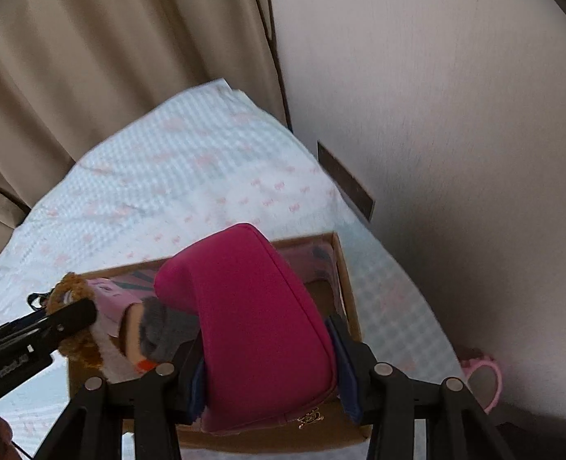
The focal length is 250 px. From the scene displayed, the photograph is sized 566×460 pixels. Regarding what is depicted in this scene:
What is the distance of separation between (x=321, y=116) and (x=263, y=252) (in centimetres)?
54.3

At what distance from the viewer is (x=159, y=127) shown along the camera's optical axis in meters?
0.47

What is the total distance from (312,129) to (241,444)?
68.1cm

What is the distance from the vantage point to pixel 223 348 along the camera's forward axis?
0.279 feet

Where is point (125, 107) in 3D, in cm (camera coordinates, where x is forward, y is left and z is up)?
(55.2, 44.1, 36.7)

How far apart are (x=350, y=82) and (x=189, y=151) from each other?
32.1 centimetres

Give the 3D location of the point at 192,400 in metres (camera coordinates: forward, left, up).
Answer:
(0.062, 0.028, -0.053)

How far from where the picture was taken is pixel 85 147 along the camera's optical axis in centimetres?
58.1

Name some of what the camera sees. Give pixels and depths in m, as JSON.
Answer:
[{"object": "magenta pouch", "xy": [247, 318], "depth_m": 0.094}, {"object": "wall", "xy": [456, 121], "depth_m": 0.225}, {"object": "plush", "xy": [67, 297], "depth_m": 0.122}]

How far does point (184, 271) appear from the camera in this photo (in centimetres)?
11.7

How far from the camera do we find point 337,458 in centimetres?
17.3

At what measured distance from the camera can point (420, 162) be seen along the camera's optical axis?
1.075ft

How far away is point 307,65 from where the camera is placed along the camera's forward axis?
18.89 inches

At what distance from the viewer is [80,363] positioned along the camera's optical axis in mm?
104

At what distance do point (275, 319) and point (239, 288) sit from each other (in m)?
0.02

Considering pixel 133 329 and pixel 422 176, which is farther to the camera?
pixel 422 176

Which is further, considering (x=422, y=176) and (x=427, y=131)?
(x=422, y=176)

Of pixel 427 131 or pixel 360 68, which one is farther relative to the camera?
pixel 360 68
